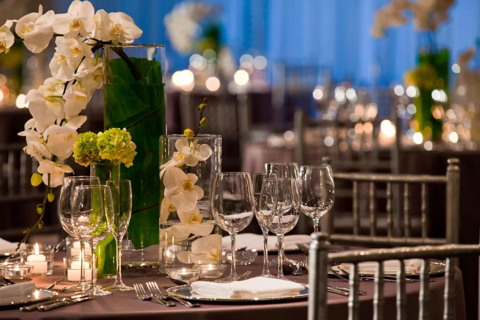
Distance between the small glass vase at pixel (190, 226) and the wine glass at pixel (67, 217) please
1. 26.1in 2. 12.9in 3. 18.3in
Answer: 2.
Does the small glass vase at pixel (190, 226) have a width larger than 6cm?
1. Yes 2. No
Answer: 1.
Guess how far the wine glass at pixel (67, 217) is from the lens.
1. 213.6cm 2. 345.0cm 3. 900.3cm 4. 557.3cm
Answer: 1.
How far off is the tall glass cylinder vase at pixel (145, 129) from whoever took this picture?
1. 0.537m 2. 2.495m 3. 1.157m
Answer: 2.
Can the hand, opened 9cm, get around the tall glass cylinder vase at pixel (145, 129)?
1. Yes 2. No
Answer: 2.
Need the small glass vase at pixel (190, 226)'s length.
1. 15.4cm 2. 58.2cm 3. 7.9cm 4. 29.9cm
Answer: 4.
